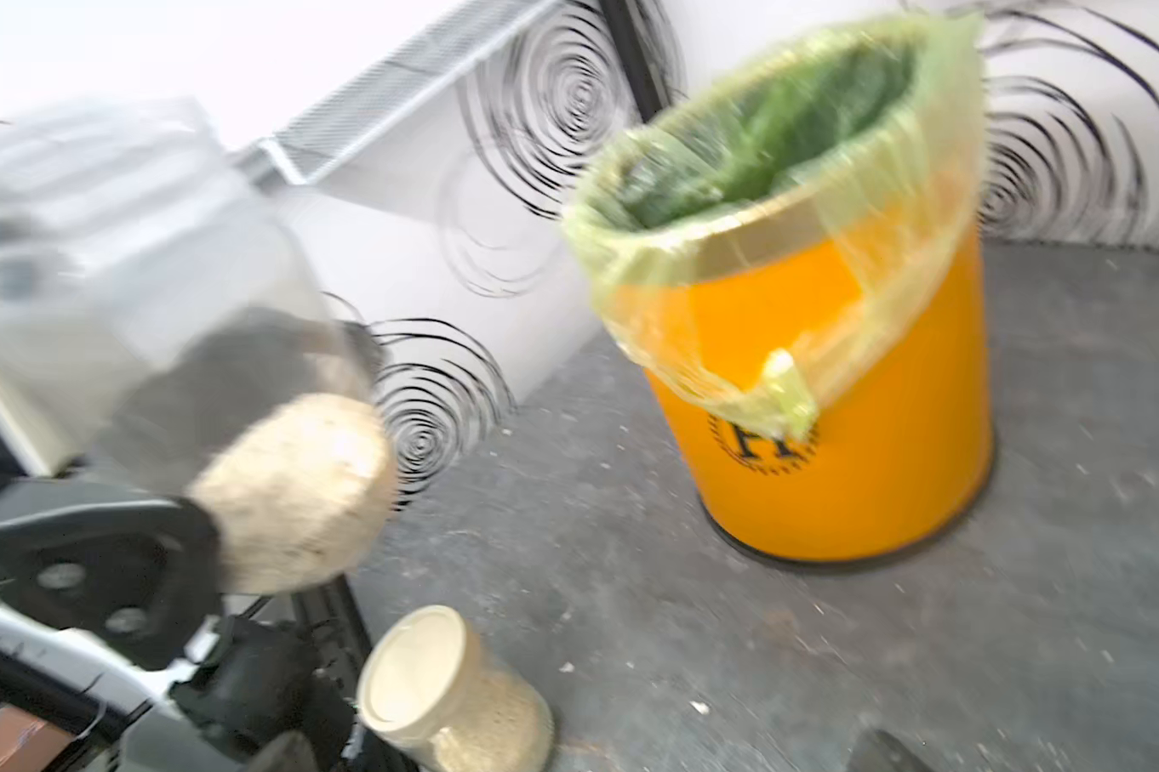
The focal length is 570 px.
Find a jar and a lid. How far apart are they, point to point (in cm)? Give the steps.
Jar: pixel (446, 703), depth ≈ 33.7 cm
Lid: pixel (418, 661), depth ≈ 36.2 cm
Difference across the image ≈ 2.8 cm
Depth difference = 36.2 - 33.7 = 2.5 cm
Total distance = sqrt(difference across the image^2 + depth difference^2) = sqrt(2.8^2 + 2.5^2) = 3.8 cm
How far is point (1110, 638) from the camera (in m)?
0.31
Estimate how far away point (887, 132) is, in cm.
24.0
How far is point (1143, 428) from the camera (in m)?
0.38
